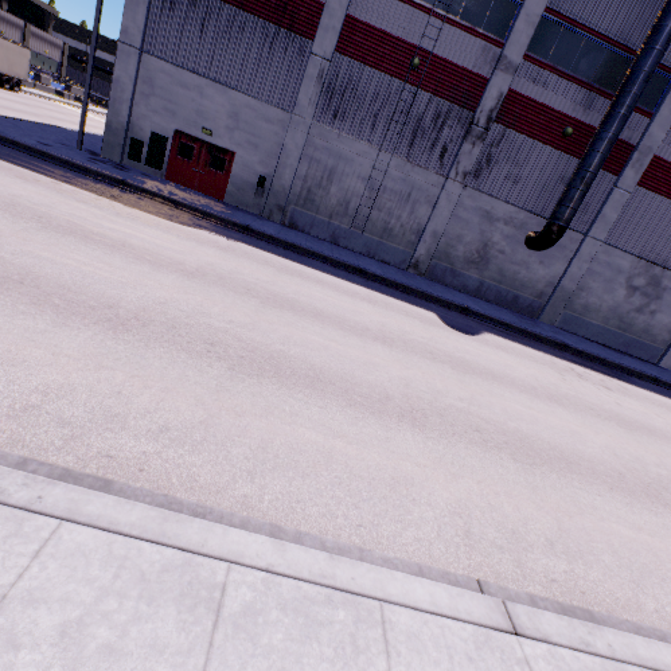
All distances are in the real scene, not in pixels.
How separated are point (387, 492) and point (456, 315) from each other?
13.7 m

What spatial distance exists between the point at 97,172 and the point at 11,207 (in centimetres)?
789

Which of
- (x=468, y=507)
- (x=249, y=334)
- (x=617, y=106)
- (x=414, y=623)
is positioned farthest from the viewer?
(x=617, y=106)

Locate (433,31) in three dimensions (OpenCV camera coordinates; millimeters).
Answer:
(4335, -13406, 19545)

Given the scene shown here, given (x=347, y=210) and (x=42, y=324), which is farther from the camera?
(x=347, y=210)

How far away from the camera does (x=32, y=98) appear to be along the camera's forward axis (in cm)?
4085

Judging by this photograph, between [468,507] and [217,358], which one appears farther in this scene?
[217,358]

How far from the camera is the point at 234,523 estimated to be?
151 inches

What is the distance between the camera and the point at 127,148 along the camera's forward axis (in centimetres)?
2074

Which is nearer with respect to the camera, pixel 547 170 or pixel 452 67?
pixel 452 67

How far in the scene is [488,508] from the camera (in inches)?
224

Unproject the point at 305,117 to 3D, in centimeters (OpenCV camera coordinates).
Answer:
(-138, -1007, 2030)

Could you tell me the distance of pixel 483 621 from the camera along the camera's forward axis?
3574mm

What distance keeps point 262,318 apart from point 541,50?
1976cm

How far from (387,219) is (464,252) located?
4.44m

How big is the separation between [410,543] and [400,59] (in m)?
21.3

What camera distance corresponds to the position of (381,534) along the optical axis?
451 cm

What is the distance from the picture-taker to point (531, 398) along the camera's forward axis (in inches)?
433

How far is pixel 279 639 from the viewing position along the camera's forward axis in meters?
2.84

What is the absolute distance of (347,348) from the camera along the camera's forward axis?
9390mm

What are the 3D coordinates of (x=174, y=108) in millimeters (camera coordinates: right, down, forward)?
(-7508, -10519, 20237)

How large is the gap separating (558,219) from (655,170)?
6.03m

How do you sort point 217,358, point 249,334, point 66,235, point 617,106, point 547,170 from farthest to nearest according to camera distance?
point 547,170
point 617,106
point 66,235
point 249,334
point 217,358
